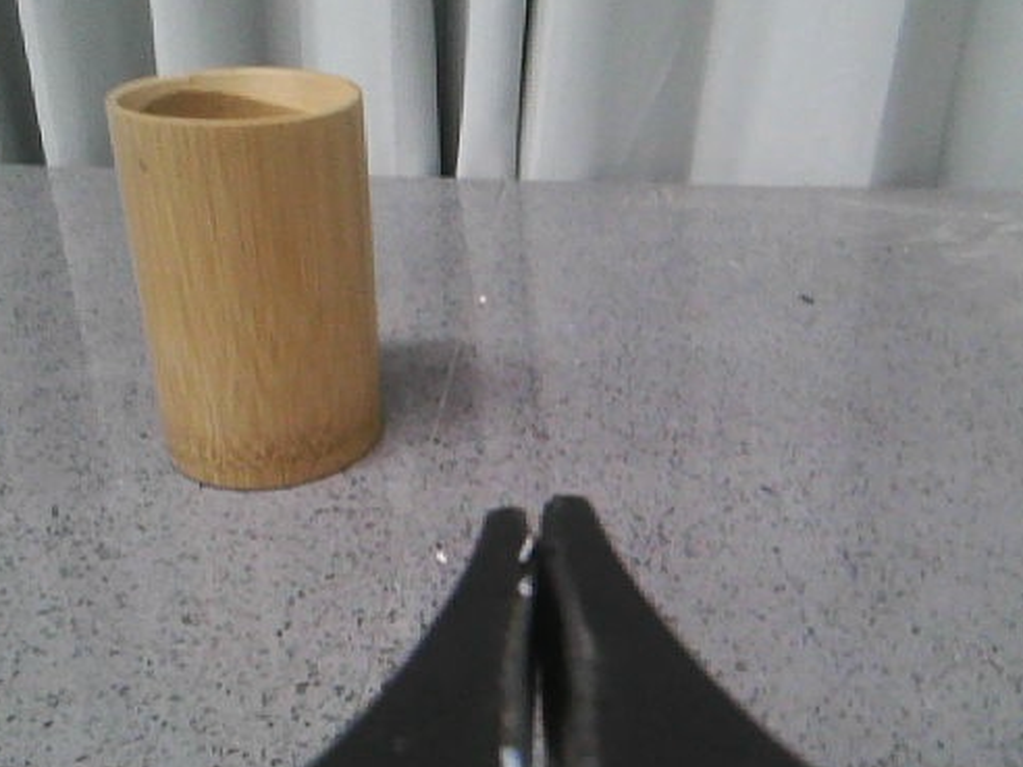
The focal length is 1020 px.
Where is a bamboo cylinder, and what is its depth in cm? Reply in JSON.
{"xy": [240, 163], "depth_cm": 29.8}
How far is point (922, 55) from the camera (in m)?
0.66
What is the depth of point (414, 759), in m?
0.07
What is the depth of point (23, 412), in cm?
40.1
